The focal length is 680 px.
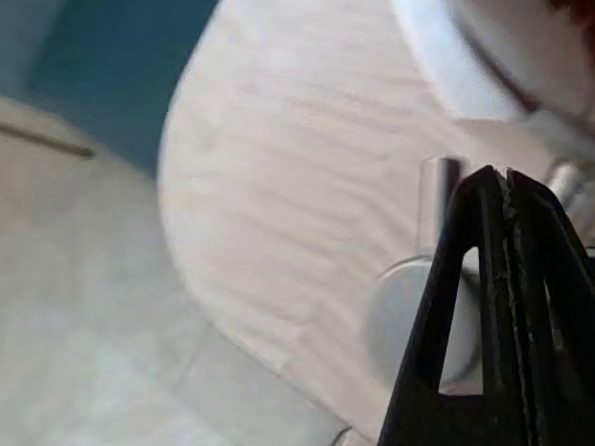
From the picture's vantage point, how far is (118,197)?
1718 mm

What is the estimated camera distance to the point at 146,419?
156.4cm

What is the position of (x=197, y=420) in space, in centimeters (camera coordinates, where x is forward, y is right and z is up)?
(148.9, -20.1, -41.5)

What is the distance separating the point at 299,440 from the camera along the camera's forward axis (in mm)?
1342

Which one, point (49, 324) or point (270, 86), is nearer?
point (270, 86)

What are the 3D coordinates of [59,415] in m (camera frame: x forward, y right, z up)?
(1.714, -0.539, -0.448)

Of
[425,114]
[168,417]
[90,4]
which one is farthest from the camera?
[168,417]

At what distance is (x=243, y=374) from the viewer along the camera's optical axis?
1441 mm

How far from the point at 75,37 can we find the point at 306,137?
74.5 cm

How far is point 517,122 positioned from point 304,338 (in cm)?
32.9

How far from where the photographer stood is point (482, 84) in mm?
154

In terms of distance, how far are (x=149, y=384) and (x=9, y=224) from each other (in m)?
0.637

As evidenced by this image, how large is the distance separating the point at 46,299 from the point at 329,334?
4.888 feet

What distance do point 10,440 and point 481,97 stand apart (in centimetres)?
186.8

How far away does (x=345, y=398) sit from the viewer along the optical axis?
434mm

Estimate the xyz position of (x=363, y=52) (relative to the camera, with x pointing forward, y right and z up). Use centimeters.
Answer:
(46.7, 4.7, 11.8)

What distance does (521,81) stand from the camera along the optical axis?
14.5cm

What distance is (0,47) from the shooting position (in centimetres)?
111.9

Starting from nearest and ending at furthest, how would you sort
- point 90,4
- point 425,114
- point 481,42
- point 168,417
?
point 481,42, point 425,114, point 90,4, point 168,417

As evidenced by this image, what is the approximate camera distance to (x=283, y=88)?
0.499 metres

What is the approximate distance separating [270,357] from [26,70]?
85.9 cm

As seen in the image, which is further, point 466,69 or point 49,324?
point 49,324
